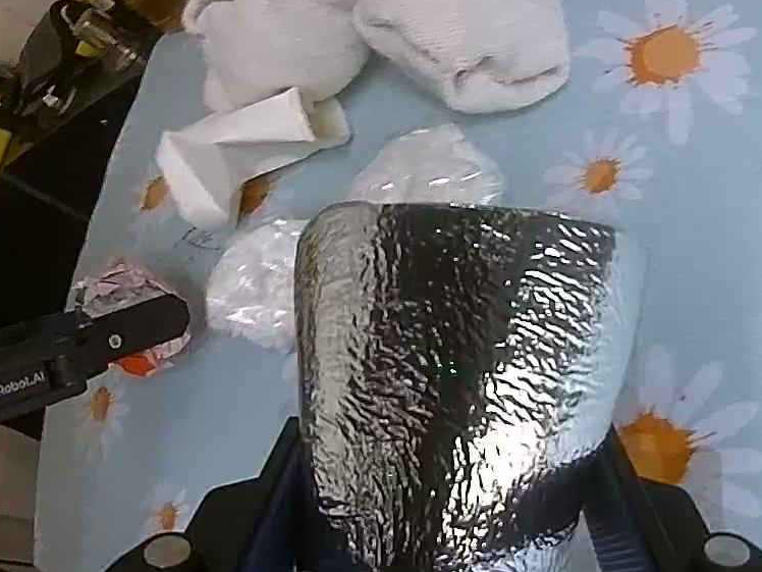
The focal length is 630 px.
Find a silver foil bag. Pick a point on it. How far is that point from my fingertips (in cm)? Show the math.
Where the fingertips would meet: at (446, 453), depth ≈ 12.9 cm
Silver foil bag: at (463, 342), depth ≈ 9.7 cm
Ahead = object depth - fingertip depth = 9.7 - 12.9 = -3.2 cm
Right of the fingertips ≈ 0.2 cm
Down from the fingertips ≈ -2.7 cm
Straight-line distance = √(ahead² + right² + down²) = √((-3.2)² + 0.2² + (-2.7)²) = 4.2 cm
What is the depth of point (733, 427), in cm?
15.3
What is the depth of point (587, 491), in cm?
10.2
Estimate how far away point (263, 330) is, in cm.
22.8
